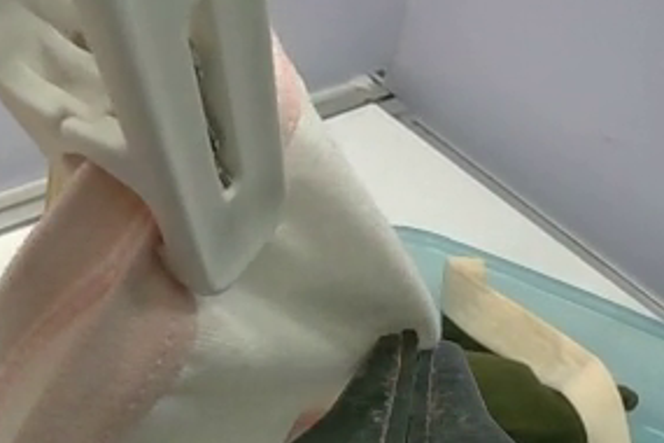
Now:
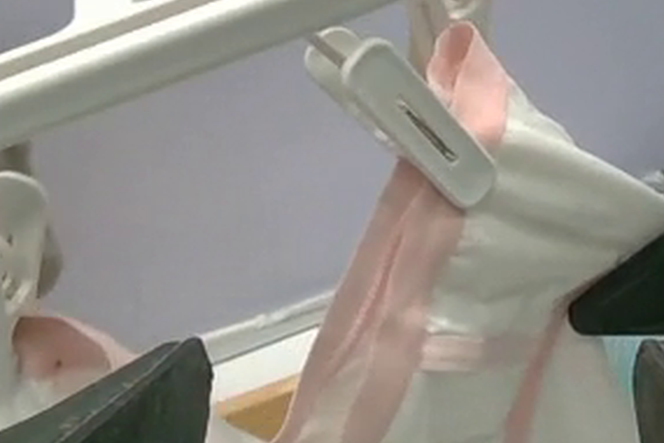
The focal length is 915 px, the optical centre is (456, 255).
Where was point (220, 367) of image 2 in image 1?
out of view
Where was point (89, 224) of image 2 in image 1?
out of view
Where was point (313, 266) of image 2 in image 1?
out of view
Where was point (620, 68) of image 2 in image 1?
out of view
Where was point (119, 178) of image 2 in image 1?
out of view
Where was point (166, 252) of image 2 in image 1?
out of view
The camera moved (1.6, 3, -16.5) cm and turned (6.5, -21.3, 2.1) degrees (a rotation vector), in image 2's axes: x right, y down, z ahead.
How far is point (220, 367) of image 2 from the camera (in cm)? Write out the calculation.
Same point in image 1: out of view, so can't triangulate
Estimated depth ≈ 79.9 cm
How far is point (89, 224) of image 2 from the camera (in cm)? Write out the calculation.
Same point in image 1: out of view, so can't triangulate
Estimated depth ≈ 71.9 cm
